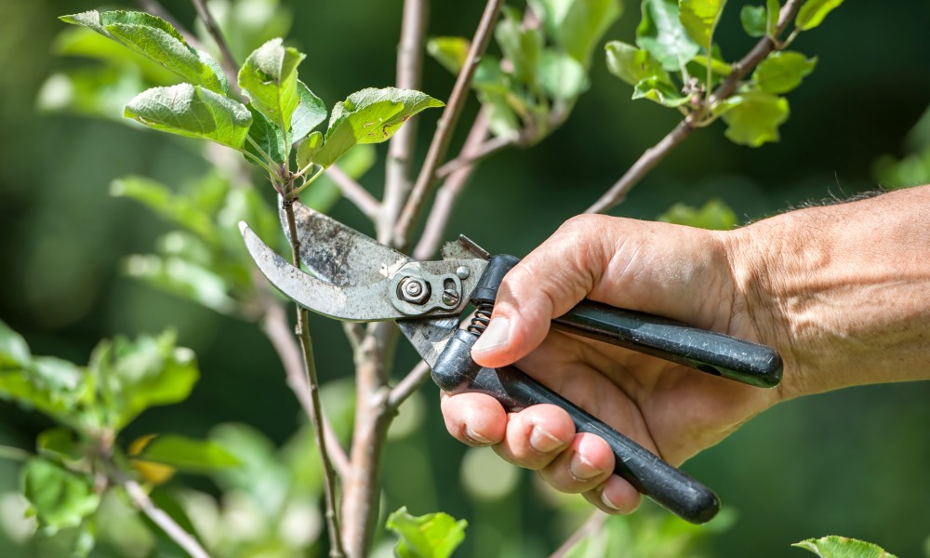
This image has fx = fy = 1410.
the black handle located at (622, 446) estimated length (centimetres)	11.7
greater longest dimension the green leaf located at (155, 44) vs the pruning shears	pruning shears
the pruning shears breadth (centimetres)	5.2
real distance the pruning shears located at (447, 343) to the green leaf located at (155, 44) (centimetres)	16.5
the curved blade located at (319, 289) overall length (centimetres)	6.8
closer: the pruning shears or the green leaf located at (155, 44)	green leaf
